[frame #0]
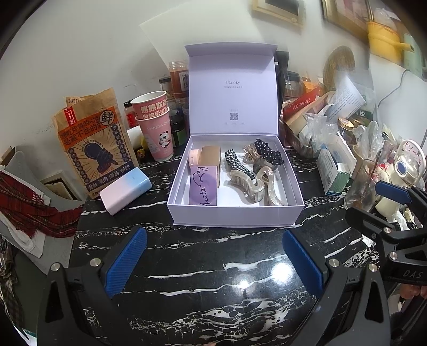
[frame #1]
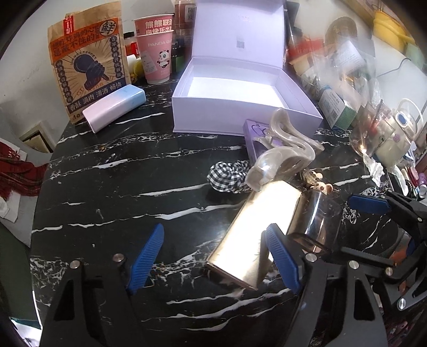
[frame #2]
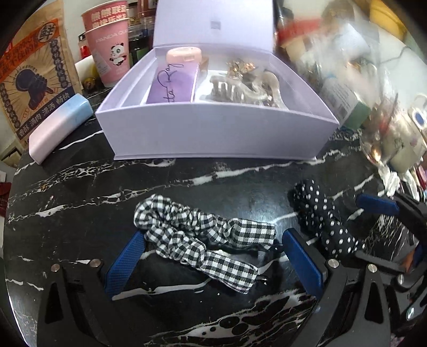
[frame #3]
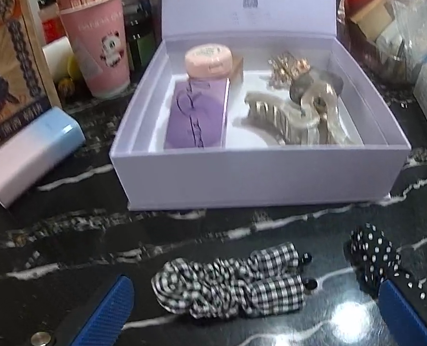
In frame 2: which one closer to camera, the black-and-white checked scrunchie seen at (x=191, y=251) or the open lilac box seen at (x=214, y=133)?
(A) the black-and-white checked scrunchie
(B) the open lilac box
A
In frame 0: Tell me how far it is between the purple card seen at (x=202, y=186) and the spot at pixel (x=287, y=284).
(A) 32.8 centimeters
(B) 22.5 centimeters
B
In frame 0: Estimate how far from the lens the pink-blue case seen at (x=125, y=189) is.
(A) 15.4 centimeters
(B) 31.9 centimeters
B
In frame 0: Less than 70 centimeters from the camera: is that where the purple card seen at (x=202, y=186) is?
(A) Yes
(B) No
A
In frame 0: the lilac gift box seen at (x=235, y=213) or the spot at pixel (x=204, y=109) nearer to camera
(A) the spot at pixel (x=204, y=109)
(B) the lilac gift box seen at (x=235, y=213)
B
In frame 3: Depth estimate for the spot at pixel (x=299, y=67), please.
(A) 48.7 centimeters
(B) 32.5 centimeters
B
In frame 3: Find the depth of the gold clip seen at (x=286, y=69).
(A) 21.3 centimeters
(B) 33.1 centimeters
B
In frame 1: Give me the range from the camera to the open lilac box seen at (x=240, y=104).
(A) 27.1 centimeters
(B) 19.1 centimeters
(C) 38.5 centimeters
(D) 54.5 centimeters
B
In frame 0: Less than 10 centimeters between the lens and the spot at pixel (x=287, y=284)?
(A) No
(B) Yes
A
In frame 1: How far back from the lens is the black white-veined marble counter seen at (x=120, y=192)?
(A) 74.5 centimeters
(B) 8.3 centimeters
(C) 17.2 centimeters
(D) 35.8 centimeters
C
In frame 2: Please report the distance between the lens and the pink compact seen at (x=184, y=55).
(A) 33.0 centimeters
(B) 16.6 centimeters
B
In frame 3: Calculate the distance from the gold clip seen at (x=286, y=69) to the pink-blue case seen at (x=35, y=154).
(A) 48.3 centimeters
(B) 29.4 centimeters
B
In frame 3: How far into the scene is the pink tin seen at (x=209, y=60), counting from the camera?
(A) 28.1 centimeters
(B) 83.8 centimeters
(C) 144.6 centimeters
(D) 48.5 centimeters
A
